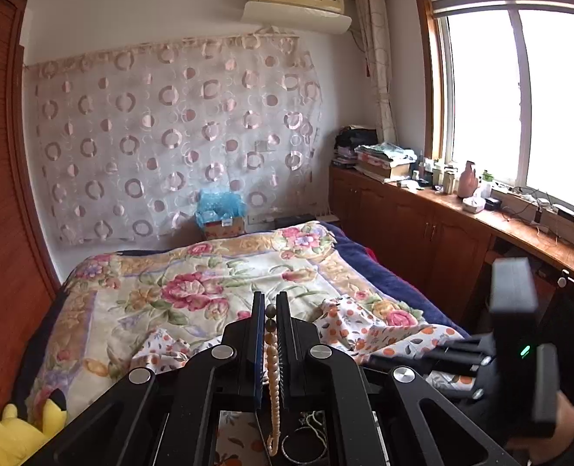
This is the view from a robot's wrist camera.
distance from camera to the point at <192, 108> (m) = 1.68
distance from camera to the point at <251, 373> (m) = 0.07
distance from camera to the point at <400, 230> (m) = 1.65
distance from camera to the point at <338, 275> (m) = 1.16
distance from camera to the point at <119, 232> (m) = 1.77
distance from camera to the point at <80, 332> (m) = 0.67
